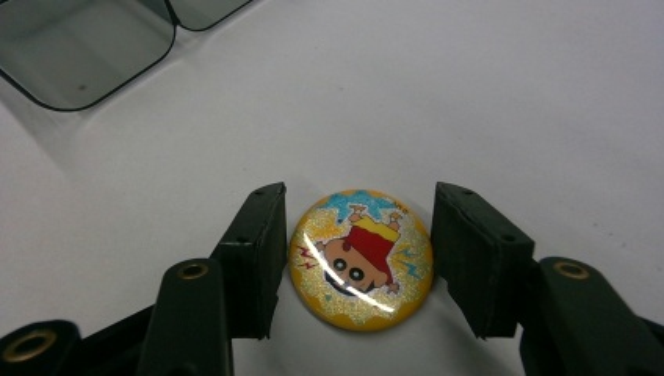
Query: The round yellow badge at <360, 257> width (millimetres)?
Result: I'd estimate 42 millimetres.
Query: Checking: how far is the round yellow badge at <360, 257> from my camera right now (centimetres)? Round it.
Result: Roughly 10 centimetres.
